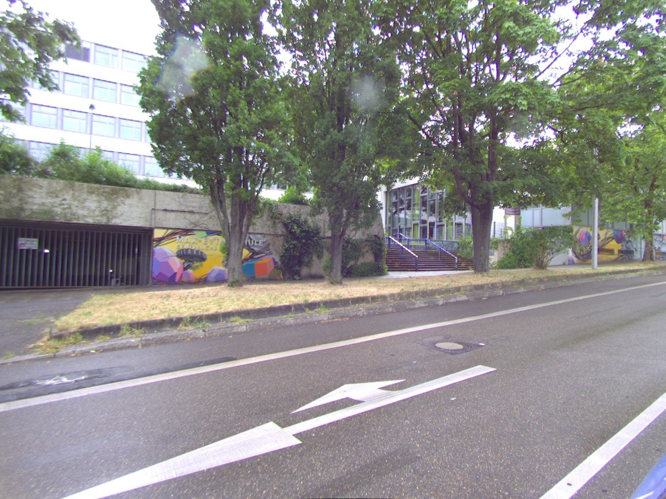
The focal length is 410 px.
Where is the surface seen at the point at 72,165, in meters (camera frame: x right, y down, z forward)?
(-10.33, -3.22, 16.85)

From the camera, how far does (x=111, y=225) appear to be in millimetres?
16768

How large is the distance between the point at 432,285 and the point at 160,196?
12.1 m

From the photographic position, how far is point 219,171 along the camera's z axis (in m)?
12.8

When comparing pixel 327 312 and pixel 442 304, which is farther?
pixel 442 304

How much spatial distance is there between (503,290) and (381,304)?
17.7ft

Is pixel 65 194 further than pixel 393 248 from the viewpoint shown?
No

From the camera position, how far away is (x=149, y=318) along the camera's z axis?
7449 millimetres

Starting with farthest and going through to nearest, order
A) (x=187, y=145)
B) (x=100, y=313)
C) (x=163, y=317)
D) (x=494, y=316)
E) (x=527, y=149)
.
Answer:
(x=527, y=149) > (x=187, y=145) > (x=494, y=316) > (x=100, y=313) > (x=163, y=317)

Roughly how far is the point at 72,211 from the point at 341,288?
1111 cm

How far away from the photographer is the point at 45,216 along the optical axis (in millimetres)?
15652

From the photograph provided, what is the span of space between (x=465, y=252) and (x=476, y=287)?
1980 centimetres

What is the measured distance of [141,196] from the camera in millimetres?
17369

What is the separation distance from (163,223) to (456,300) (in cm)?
1243

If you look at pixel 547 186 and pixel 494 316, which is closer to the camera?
pixel 494 316

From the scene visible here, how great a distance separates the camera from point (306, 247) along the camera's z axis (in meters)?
20.7

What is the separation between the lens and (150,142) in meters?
12.6

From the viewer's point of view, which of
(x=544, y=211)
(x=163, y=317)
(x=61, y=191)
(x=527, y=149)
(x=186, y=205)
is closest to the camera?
(x=163, y=317)

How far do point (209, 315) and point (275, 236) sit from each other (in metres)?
12.4

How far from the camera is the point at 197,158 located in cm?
1249

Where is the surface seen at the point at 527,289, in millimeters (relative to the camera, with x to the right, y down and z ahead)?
(6698, 1319, 13942)

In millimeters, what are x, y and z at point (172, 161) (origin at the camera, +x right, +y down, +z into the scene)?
(-4811, -2542, 12625)

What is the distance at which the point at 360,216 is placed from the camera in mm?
13096
